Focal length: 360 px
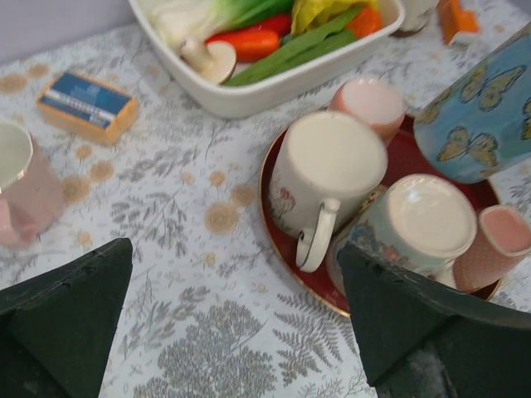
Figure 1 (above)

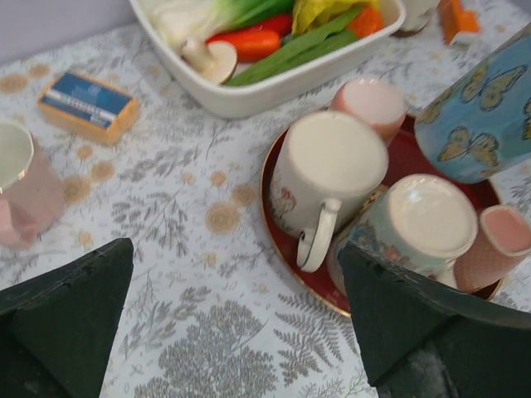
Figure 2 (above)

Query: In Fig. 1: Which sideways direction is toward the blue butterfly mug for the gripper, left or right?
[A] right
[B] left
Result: [A] right
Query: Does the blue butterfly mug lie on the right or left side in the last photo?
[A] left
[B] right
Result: [B] right
